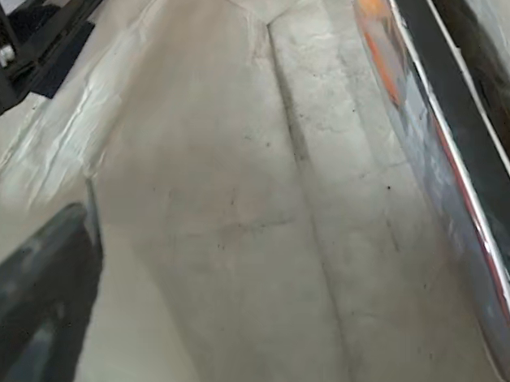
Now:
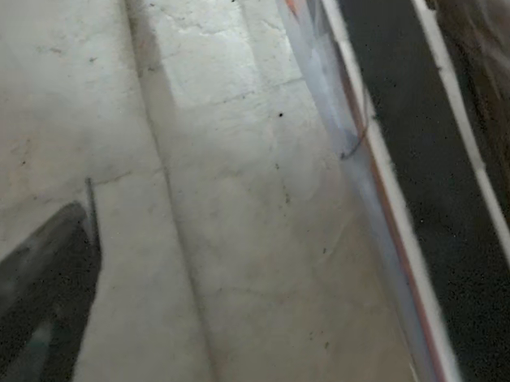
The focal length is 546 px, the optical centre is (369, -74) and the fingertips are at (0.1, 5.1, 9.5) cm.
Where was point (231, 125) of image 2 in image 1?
[356, 195]
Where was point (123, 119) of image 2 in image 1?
[288, 185]
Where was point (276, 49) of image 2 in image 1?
[384, 142]
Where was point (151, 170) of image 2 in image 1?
[305, 221]
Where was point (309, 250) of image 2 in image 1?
[414, 285]
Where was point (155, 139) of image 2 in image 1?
[307, 202]
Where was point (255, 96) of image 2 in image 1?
[371, 175]
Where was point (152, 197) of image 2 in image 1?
[306, 238]
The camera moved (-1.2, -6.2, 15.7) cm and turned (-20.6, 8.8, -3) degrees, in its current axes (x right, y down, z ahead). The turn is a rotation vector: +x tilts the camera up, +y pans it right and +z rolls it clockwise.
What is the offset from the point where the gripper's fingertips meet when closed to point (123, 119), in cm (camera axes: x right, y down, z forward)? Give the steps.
Match in image 1: (288, 185)
Lens distortion: small, but non-square pixels can throw off triangulation
Depth by eye ≈ 25.3 cm
Right of the camera ≈ -11.4 cm
Down from the camera ≈ 8.4 cm
Offset = (right, down, depth) - fingertips = (-11.4, 8.4, 25.3) - (0.1, 5.1, 9.5) = (-11.5, 3.3, 15.8) cm
Between the fingers? no
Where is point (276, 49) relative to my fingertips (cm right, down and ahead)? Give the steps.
Match in image 1: (384, 142)
Lens distortion: small, but non-square pixels can throw off triangulation
Depth by eye ≈ 28.2 cm
Right of the camera ≈ -4.8 cm
Down from the camera ≈ 5.9 cm
Offset = (right, down, depth) - fingertips = (-4.8, 5.9, 28.2) - (0.1, 5.1, 9.5) = (-4.9, 0.8, 18.7) cm
Between the fingers? no
